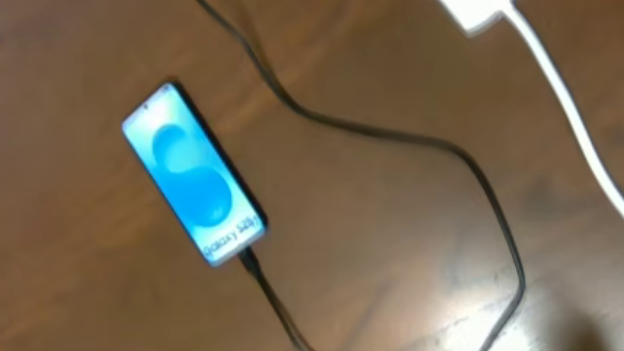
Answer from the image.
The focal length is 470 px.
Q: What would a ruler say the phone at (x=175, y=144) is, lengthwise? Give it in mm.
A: ~157 mm.
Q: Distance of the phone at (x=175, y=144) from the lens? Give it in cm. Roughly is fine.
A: ~42 cm.
